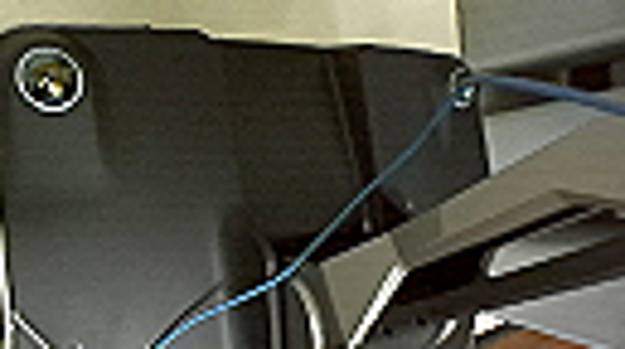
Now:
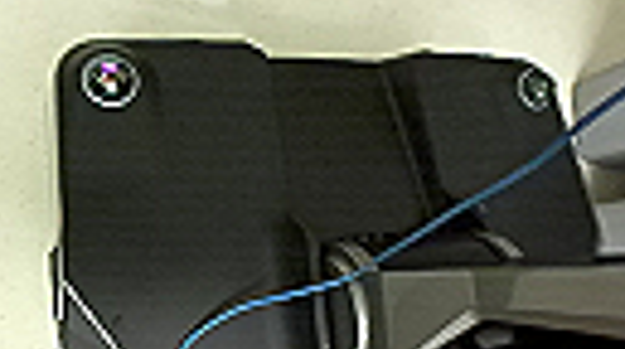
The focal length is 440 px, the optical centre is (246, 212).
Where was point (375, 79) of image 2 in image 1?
[321, 67]
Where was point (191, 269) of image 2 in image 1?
[146, 284]
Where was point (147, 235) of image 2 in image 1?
[99, 252]
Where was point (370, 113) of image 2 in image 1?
[316, 105]
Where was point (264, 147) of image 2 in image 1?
[217, 152]
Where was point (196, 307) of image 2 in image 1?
[151, 324]
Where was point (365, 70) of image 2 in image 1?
[312, 56]
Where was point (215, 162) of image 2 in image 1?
[167, 169]
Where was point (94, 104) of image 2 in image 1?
[33, 108]
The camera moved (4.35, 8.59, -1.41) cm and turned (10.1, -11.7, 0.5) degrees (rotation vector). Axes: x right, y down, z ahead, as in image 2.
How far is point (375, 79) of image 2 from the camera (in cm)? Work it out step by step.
In image 1: (321, 67)
Lens distortion: small
Without the rotation = (321, 67) rotated by (-10.1, 11.7, -0.5) degrees = (412, 143)
Shift in y = 143 - 79 = 64 px
Pixels from centre = 143 - 212 = -69 px
Depth = (focal length * move down - pixels from centre * move ahead) / shift = (440 * 8.59 - (-69) * (-1.41)) / 64 = (3779.6 - 97.29) / 64 = 3682.31 / 64 = 57.5 cm
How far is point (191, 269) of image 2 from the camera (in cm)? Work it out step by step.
In image 1: (146, 284)
Lens distortion: small
Without the rotation = (146, 284) rotated by (-10.1, 11.7, -0.5) degrees = (236, 365)
Shift in y = 365 - 269 = 96 px
Pixels from centre = 365 - 212 = 153 px
Depth = (focal length * move down - pixels from centre * move ahead) / shift = (440 * 8.59 - 153 * (-1.41)) / 96 = (3779.6 - (-215.73)) / 96 = 3995.33 / 96 = 41.6 cm
